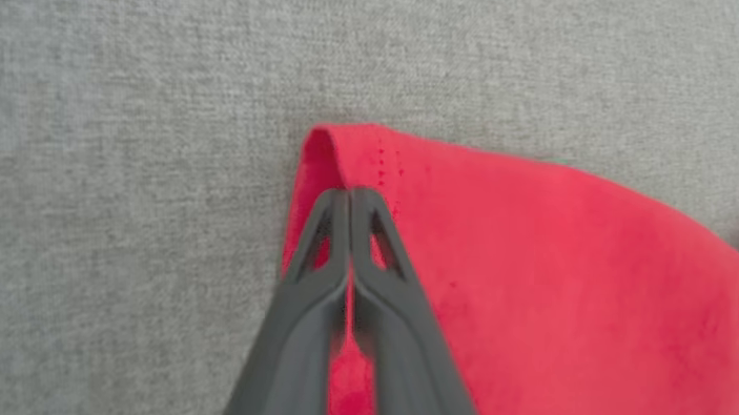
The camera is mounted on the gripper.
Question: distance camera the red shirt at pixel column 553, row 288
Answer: 13.9cm

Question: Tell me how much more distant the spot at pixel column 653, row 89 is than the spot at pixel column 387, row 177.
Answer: 5.8cm

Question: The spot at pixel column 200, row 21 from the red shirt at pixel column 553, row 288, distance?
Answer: 10.8cm

